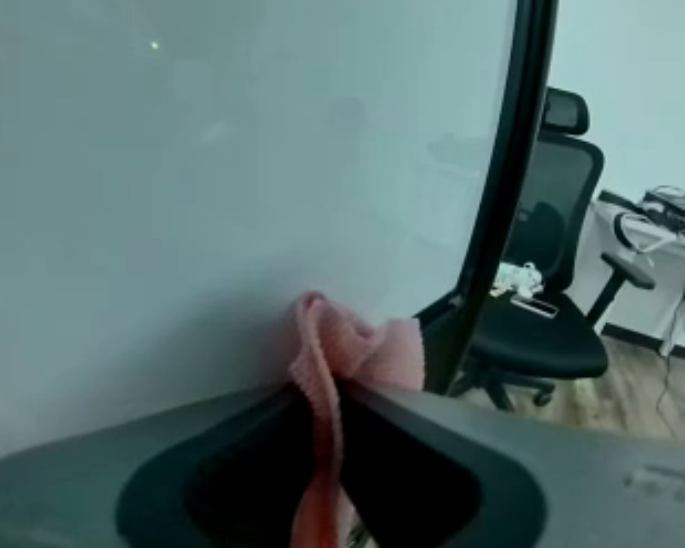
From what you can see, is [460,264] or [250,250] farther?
[460,264]

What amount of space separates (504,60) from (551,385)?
1.416 m

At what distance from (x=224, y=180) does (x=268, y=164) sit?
26mm

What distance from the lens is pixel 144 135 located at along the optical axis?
5.3 centimetres

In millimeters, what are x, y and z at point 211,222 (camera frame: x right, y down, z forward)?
(-30, -11, 72)

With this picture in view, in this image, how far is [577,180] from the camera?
1.089 metres

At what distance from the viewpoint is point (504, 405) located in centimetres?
108.4

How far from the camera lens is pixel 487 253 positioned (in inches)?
8.28

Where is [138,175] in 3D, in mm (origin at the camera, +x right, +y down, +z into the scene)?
(-40, -18, 56)

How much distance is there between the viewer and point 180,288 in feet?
0.243

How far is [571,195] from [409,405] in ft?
4.419

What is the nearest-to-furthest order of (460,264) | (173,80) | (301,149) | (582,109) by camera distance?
(173,80) < (301,149) < (460,264) < (582,109)

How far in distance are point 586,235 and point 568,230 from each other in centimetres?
23.2

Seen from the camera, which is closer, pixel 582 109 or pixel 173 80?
pixel 173 80

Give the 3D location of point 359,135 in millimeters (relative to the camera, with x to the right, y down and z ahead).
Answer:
(6, -46, 106)

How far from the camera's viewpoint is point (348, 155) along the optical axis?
0.106 metres

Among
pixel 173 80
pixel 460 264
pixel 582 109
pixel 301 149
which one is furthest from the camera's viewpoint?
pixel 582 109

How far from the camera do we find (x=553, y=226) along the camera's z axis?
1142 mm

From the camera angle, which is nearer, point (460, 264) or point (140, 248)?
point (140, 248)

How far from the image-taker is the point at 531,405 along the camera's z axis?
47.52 inches

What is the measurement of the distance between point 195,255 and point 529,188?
1.309 m

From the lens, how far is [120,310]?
0.216 ft

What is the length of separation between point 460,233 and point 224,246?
0.414 feet
